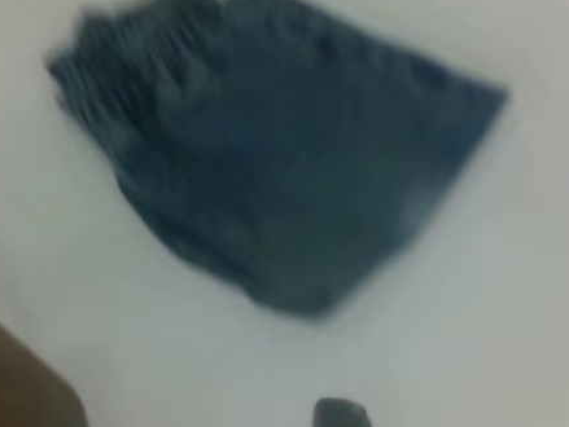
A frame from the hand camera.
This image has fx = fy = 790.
* **depth reading for the pants near column 285, row 157:** 23in
* **the surface at column 210, row 39 vs the surface at column 27, row 414 depth delta:** 4in
* **the surface at column 230, row 263 depth value:** 22in
* **the surface at column 154, row 13 or the surface at column 57, row 382 farther away:** the surface at column 154, row 13
* **point-to-point distance the pants near column 285, row 157–the surface at column 210, row 39:** 4in
* **depth to the surface at column 64, row 84:** 23in
